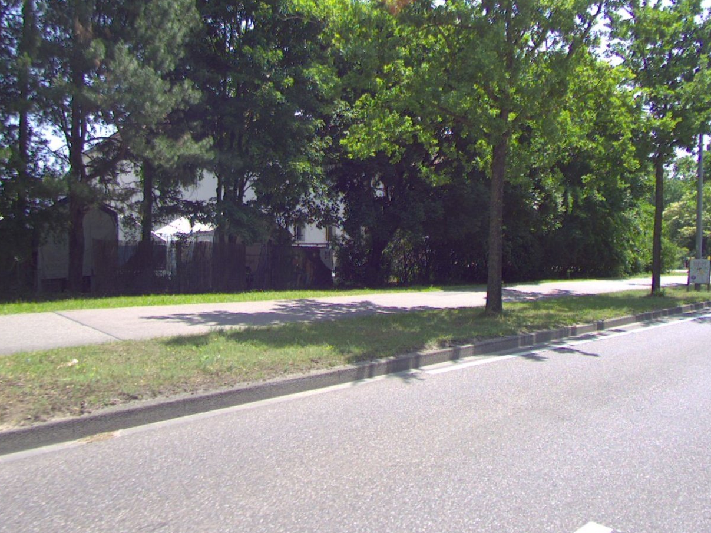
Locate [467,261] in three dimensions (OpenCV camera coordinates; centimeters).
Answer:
(529, -24, 2889)

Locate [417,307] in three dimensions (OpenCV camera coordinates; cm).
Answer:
(131, 85, 1301)

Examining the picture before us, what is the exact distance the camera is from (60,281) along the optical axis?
2029cm

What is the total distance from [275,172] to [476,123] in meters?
11.1

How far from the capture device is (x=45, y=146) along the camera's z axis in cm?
1647

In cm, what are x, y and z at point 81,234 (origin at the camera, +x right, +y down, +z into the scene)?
(-1011, -115, 2061)

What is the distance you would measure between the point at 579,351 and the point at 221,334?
530 cm

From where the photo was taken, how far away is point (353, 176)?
22.3 metres

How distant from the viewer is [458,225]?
2112 cm

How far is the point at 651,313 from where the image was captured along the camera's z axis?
46.6ft

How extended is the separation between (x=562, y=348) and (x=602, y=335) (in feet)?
6.16

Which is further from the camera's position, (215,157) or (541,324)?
(215,157)

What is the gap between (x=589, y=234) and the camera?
30.0 metres

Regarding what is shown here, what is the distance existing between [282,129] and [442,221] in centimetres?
689

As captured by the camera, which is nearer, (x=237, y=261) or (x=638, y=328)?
(x=638, y=328)

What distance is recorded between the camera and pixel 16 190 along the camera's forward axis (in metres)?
13.0

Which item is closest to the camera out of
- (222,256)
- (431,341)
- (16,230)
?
(431,341)

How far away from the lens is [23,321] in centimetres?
859

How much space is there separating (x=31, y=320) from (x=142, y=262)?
10899mm

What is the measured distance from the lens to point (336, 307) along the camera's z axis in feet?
40.2

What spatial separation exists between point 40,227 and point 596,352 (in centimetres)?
1467

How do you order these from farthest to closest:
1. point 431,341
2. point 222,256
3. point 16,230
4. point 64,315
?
1. point 222,256
2. point 16,230
3. point 64,315
4. point 431,341

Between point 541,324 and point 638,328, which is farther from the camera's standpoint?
point 638,328
